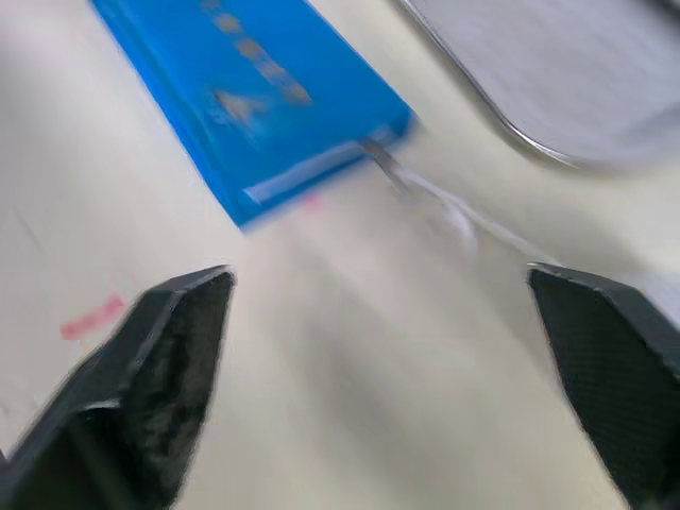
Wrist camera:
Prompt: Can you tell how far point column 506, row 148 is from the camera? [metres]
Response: 0.189

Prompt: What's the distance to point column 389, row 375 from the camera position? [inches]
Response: 5.6

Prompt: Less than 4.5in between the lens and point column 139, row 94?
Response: no

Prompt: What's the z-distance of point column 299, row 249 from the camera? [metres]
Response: 0.163

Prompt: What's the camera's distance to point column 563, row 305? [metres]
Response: 0.085

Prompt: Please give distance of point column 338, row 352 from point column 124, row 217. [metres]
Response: 0.098

